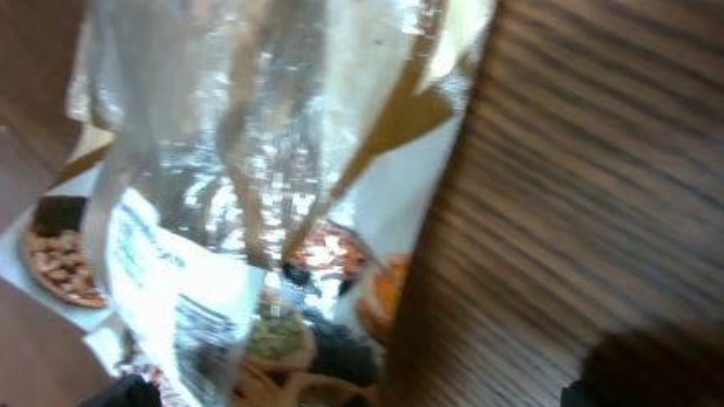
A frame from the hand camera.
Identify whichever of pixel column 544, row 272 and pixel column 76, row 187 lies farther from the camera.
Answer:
Pixel column 76, row 187.
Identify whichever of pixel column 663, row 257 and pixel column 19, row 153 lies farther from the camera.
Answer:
Pixel column 19, row 153.
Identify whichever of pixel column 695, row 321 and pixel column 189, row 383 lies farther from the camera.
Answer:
Pixel column 189, row 383.
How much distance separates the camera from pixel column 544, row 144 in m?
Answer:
About 0.097 m.
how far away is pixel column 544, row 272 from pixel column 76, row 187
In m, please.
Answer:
About 0.153 m.
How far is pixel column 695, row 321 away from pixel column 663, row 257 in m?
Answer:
About 0.011 m.
